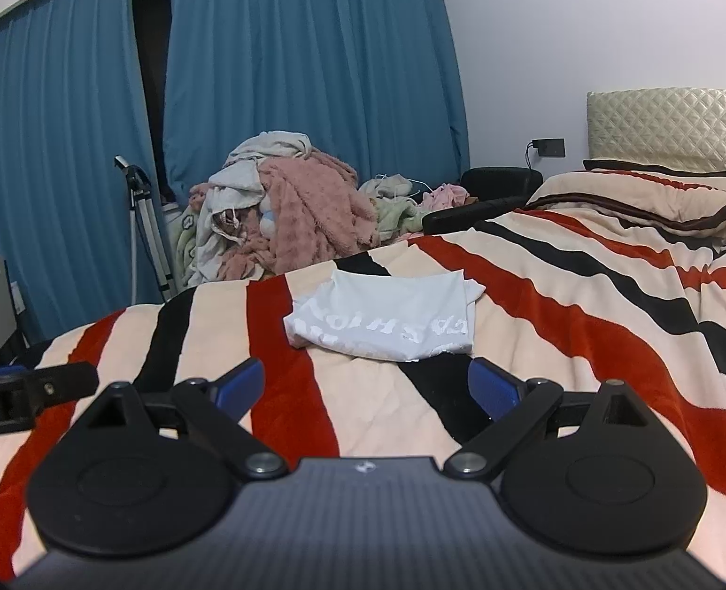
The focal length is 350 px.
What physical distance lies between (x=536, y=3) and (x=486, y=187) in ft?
3.403

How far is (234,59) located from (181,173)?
639 mm

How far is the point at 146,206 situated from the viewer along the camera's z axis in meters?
1.266

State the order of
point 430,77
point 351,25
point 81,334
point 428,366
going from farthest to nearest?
point 430,77 > point 351,25 > point 81,334 > point 428,366

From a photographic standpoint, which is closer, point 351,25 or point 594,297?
point 594,297

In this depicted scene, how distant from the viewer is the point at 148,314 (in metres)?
0.669

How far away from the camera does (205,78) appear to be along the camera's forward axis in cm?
135.6

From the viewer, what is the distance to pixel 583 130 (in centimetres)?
114.4

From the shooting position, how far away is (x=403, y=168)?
6.136ft

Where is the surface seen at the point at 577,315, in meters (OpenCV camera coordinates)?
(0.301, 0.032, 0.425)

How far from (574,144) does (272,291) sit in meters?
1.386

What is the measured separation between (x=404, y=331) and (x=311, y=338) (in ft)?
0.441

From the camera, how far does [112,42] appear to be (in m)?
1.093

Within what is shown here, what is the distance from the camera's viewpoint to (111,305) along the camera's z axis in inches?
59.21

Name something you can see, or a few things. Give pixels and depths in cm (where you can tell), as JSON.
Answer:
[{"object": "striped blanket", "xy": [573, 298], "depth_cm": 48.1}, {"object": "white shirt", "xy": [385, 319]}]

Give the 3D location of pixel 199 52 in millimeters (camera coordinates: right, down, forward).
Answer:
(-831, -1204, 1293)

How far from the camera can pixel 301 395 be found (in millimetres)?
411

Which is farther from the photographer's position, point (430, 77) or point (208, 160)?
point (430, 77)
